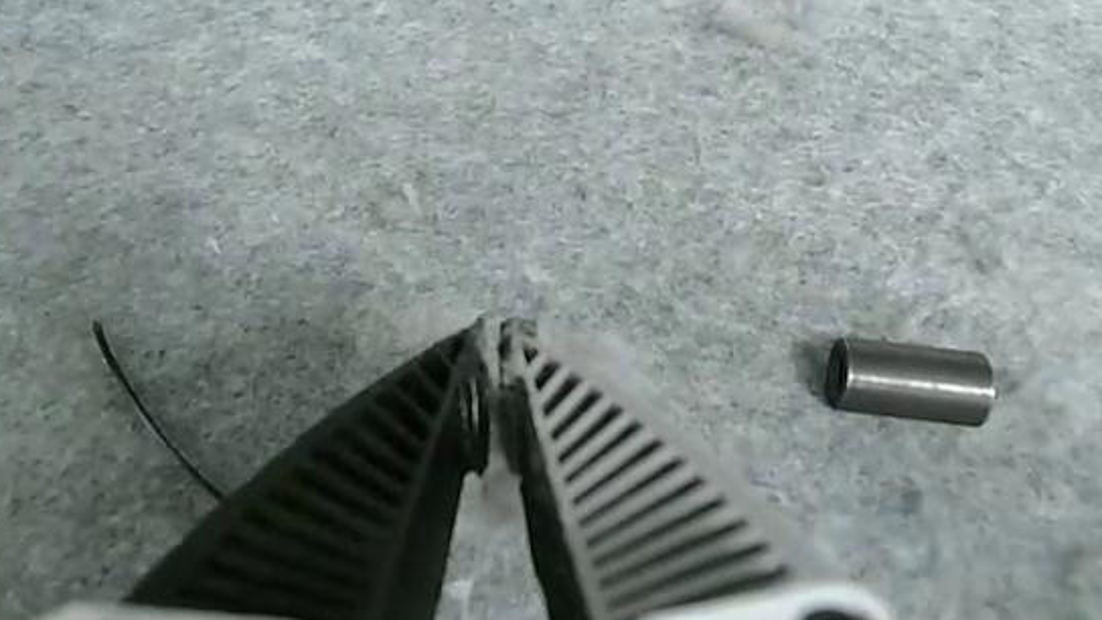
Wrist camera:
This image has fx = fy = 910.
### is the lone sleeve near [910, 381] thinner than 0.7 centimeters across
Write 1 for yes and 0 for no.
0

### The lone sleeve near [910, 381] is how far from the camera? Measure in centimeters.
Approximately 21.3 centimeters.

